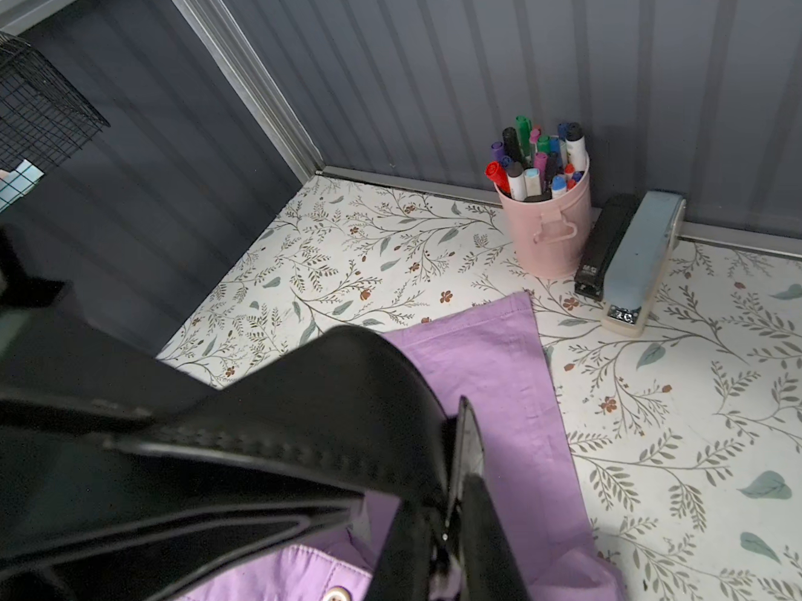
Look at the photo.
Measured against the claw, the lilac cloth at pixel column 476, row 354 lies right.
Along the tool axis, the lilac cloth sits beyond the tool tip by 28.0 cm.
